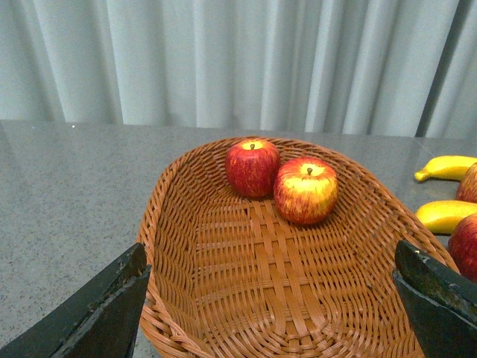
**Question:** If the red-and-yellow apple at (x=463, y=242) were pushed sideways toward the image's nearest edge, would it go left or right?
**Answer:** right

**Question:** From the wrist camera's view, on which side of the gripper, right or left, could another object sit while sharing the red-and-yellow apple at (x=463, y=242)'s side?
**Answer:** right

